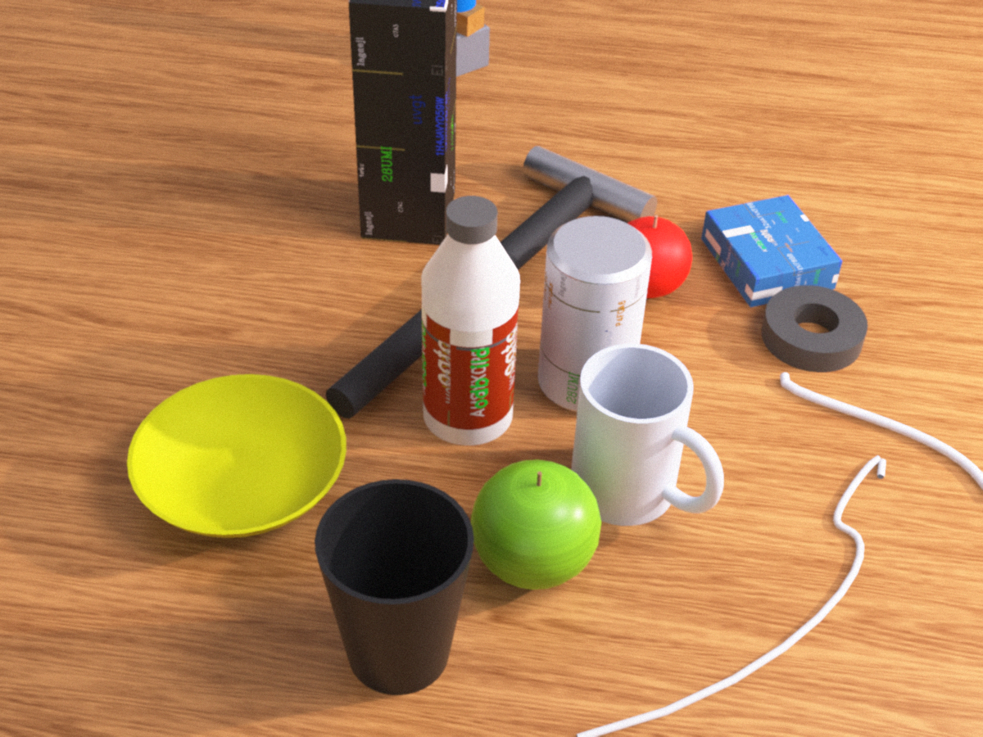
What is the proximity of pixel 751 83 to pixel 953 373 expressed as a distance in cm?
38.2

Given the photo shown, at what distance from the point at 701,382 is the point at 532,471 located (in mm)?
204

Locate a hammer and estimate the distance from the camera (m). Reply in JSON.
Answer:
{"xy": [520, 248], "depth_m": 0.999}

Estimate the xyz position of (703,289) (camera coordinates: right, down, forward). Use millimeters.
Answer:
(158, -59, 1006)

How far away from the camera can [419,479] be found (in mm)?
864

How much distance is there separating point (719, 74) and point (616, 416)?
21.54 inches

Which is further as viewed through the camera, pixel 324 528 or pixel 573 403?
pixel 573 403

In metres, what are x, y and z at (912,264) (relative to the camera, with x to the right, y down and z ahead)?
(0.323, -0.080, 1.034)

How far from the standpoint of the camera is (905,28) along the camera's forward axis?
50.79 inches

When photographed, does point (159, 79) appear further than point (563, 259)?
Yes

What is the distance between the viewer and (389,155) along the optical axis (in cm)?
98.1

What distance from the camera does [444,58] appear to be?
0.921 m

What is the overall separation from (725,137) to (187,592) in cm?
61.5

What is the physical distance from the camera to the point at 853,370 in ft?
3.109

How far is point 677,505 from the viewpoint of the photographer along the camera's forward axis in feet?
2.705

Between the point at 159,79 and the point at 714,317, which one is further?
the point at 159,79

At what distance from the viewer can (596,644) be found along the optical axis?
0.778m

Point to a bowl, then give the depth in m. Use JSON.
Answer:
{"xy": [237, 455], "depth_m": 0.870}

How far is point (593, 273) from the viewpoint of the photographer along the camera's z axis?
827 mm
